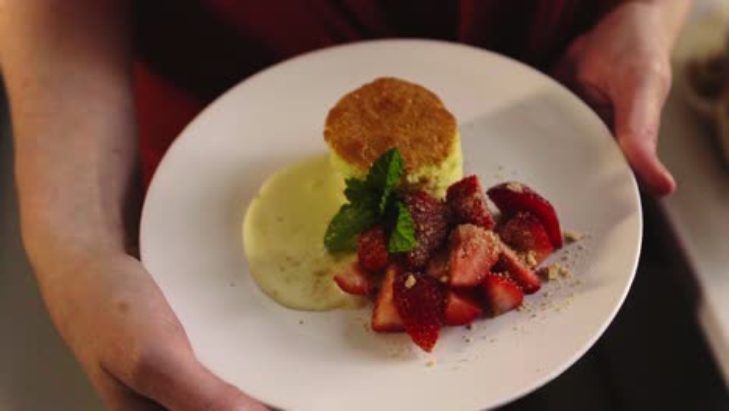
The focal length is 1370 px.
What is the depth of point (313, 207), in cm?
66.2
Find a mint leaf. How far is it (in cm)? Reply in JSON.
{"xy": [385, 175], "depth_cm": 62.5}
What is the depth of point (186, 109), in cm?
75.8
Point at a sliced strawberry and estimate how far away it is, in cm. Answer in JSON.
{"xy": [419, 307], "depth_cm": 59.4}
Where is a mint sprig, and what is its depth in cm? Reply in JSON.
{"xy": [373, 207], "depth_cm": 62.6}
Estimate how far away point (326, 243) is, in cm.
63.4
